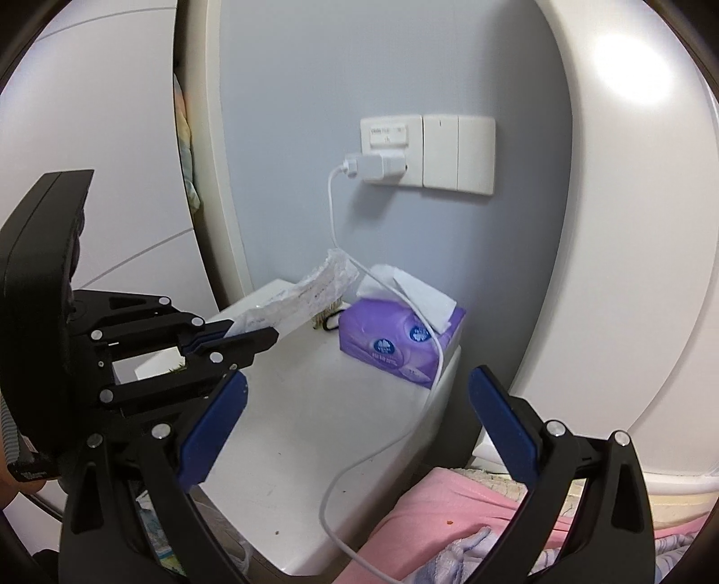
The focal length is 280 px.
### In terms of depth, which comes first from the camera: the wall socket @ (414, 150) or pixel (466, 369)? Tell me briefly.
The wall socket @ (414, 150) is closer.

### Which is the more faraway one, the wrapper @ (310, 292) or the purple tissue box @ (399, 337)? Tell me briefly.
The purple tissue box is the farther one.

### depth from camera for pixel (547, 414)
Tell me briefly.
Close to 16.5 centimetres.

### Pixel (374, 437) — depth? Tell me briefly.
I'd say 24.7 centimetres.

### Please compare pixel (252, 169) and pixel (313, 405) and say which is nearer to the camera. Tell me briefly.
Pretty sure it's pixel (313, 405).

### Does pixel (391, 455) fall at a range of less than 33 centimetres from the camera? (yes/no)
yes

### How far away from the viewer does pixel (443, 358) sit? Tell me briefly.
Estimated at 26.8 centimetres.

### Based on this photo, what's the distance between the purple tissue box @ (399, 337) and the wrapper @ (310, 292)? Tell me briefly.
Around 14.2 centimetres, point to point.

